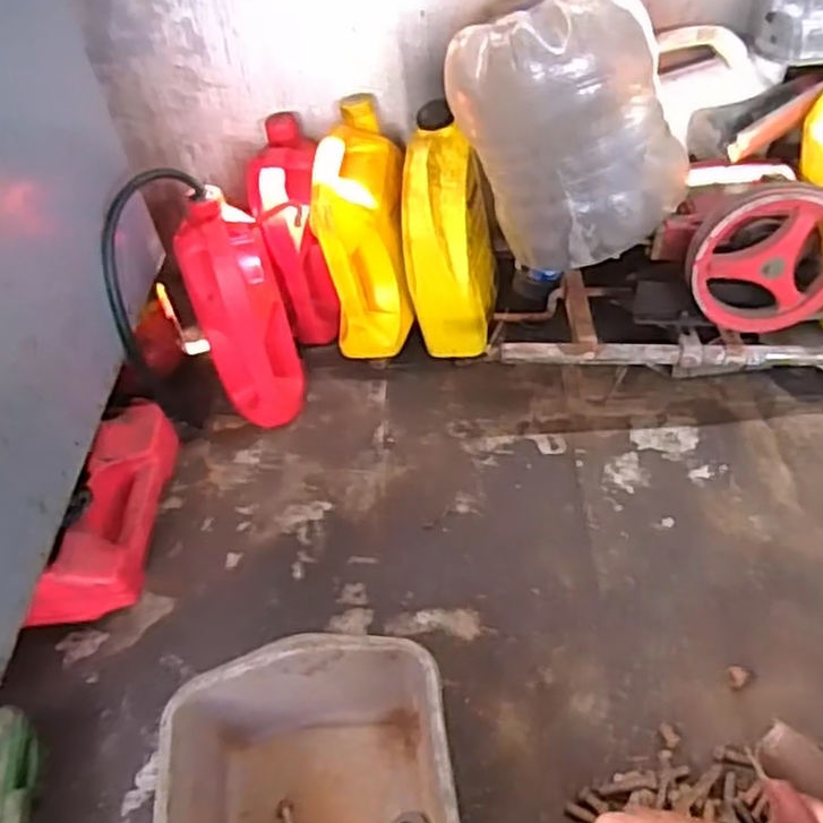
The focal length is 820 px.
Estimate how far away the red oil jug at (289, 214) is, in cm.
124.7
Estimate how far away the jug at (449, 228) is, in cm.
121.4
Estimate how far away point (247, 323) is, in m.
1.096
